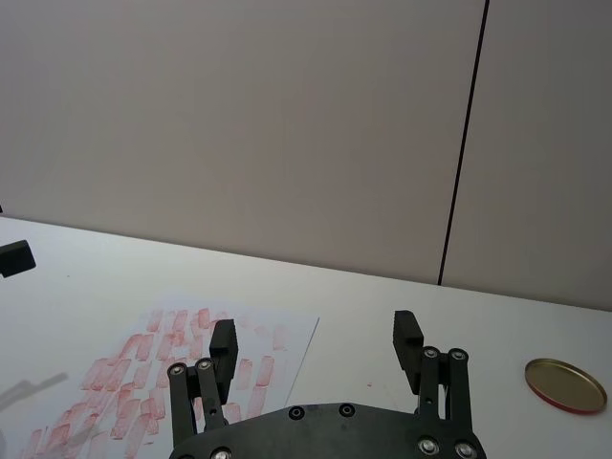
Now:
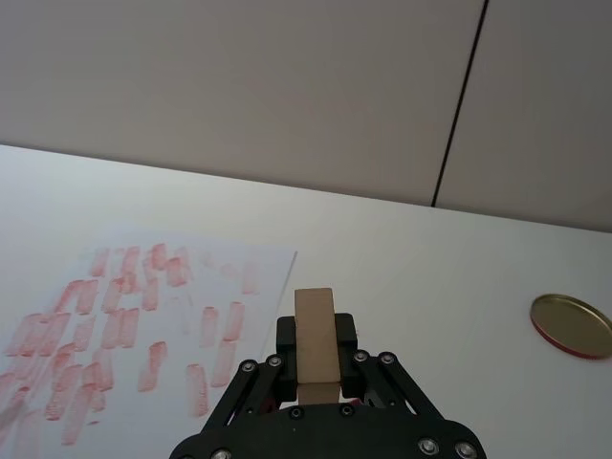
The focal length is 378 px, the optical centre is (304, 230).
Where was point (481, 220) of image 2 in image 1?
[480, 296]
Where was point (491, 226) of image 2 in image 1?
[490, 301]
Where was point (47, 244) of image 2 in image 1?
[113, 305]
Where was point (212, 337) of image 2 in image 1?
[247, 382]
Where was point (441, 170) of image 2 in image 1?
[442, 253]
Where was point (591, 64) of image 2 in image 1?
[551, 170]
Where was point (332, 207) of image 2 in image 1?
[349, 284]
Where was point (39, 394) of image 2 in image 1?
[106, 419]
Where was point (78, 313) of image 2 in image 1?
[137, 359]
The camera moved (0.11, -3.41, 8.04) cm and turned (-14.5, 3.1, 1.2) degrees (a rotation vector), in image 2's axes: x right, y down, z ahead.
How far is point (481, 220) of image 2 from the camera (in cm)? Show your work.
Match in image 1: (480, 296)
Lens distortion: small
Corrected for the turn = (480, 296) rotated by (14.5, -3.1, -1.2) degrees = (454, 196)
Disparity in x = 454 - 481 = -27 px
Pixels from centre = 454 - 304 = 150 px
Depth = (focal length * move right - pixels from centre * move ahead) / disparity = (378 * 0.11 - 150 * 8.04) / (-27) = (41.58 - 1206) / (-27) = -1164.42 / (-27) = 43.1 cm
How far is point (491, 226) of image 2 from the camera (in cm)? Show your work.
Match in image 1: (490, 301)
Lens distortion: small
Corrected for the turn = (490, 301) rotated by (14.5, -3.1, -1.2) degrees = (463, 200)
Disparity in x = 463 - 491 = -28 px
Pixels from centre = 463 - 304 = 159 px
Depth = (focal length * move right - pixels from centre * move ahead) / disparity = (378 * 0.11 - 159 * 8.04) / (-28) = (41.58 - 1278.36) / (-28) = -1236.78 / (-28) = 44.2 cm
